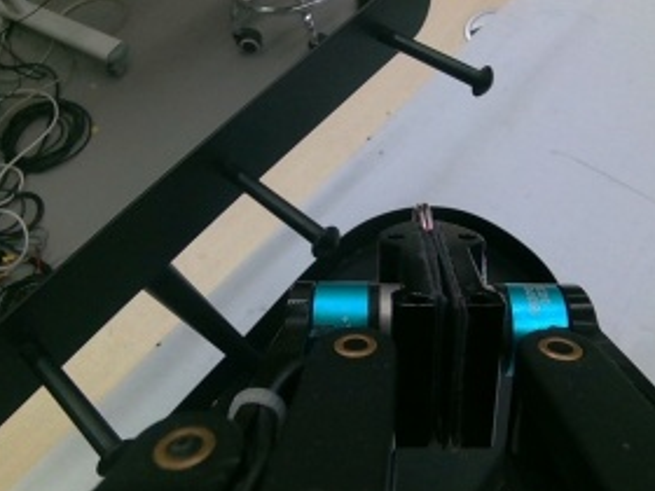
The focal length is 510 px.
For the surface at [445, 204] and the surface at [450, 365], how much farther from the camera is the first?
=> ~10 inches.
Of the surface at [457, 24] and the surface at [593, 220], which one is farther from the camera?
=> The surface at [457, 24].
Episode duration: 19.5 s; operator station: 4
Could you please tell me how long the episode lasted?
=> The episode lasted 19.5 seconds.
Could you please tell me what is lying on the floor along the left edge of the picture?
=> It is a tangle of cables, some of them coiled up.
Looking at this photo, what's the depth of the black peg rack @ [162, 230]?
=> ~6 inches.
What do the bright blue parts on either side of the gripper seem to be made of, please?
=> Shiny coloured metal
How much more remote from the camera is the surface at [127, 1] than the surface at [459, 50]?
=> ~45 inches.
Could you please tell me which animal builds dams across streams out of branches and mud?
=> Beavers build dams out of branches and mud.
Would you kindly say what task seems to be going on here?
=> The robot's gripper seems to be working at a black rack with pegs, perhaps to hang something on it or take something off, though the exact task isn't clear.
